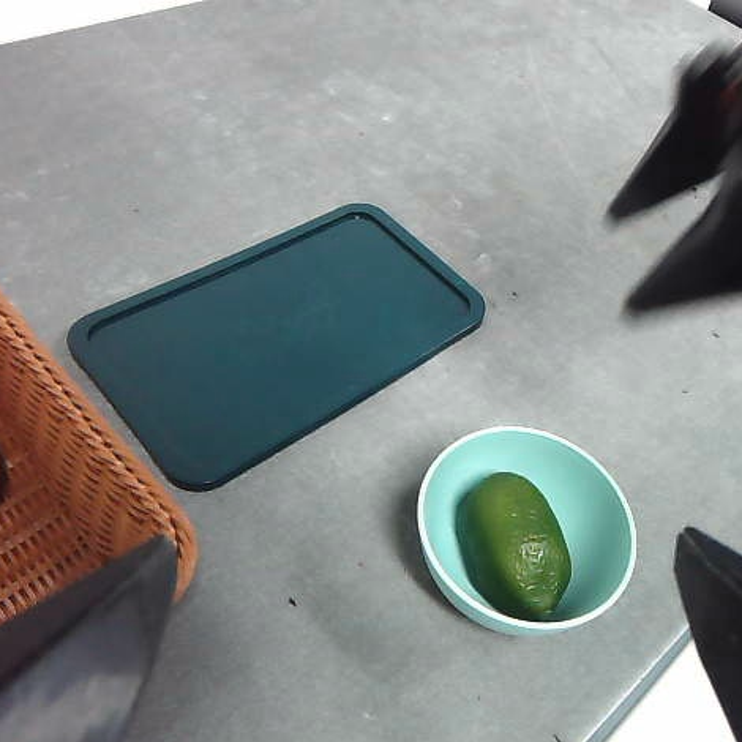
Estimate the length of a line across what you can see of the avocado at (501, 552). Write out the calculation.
Real size ≈ 5.9 cm
Endpoints: (464, 565), (562, 533)
Apparent size = √((562 - 464)² + (565 - 533)²) = 103 px
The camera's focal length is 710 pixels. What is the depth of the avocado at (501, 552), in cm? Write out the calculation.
Depth = focal length × real size / apparent size = 710 × 5.9 / 103 = 40.7 cm
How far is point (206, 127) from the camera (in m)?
0.661
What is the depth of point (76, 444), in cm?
37.9
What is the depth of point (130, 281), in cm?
52.9
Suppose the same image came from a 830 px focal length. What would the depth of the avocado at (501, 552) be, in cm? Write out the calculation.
Depth = focal length × real size / apparent size = 830 × 5.9 / 103 = 47.5 cm
